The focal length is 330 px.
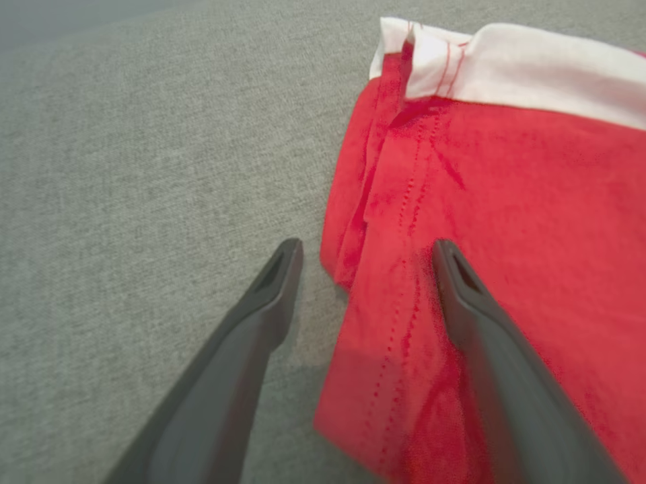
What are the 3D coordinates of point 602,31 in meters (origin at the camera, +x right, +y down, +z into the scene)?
(0.149, -0.113, 0.153)

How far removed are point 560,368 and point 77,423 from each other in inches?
5.40

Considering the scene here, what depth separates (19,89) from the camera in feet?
0.551

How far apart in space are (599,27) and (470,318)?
0.635 ft

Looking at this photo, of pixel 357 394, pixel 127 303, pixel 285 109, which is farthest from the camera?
pixel 285 109

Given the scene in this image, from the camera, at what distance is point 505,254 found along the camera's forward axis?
9.7cm

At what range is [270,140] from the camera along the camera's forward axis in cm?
13.5

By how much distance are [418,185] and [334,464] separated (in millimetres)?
87

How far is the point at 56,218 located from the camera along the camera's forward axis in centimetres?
13.0

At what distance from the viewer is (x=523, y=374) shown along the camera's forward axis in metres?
0.060

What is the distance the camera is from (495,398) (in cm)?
6.1

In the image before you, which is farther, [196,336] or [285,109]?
[285,109]

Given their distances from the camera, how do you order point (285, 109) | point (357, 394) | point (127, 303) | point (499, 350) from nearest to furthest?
point (499, 350)
point (357, 394)
point (127, 303)
point (285, 109)

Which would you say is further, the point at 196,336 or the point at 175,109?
the point at 175,109

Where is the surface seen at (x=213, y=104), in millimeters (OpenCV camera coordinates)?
(-48, -61, 148)

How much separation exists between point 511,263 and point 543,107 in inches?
2.40

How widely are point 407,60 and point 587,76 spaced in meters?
0.061

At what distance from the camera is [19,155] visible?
0.478 feet

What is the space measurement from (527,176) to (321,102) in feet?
0.290

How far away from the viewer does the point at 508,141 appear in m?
0.109

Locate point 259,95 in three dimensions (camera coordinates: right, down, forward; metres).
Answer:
(-0.028, -0.065, 0.148)

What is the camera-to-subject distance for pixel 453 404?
3.38 inches
